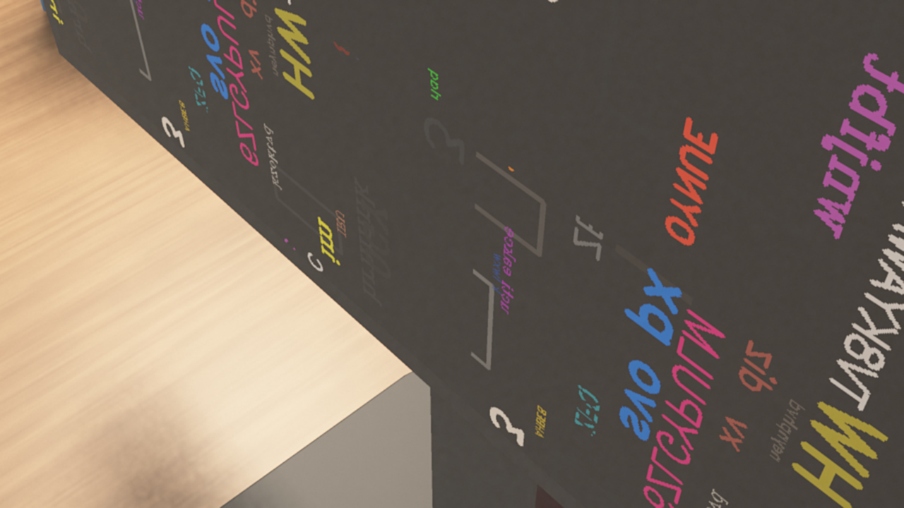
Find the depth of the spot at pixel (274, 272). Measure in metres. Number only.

0.628

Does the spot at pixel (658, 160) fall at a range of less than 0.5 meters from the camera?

yes

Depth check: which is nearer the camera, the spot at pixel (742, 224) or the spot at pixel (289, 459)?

spot at pixel (742, 224)

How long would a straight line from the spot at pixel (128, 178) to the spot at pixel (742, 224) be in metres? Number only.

0.519

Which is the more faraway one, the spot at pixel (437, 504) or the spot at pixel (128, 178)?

spot at pixel (128, 178)

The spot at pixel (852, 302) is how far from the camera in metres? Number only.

0.215

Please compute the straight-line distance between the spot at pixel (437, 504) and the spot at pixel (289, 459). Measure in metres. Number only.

0.096

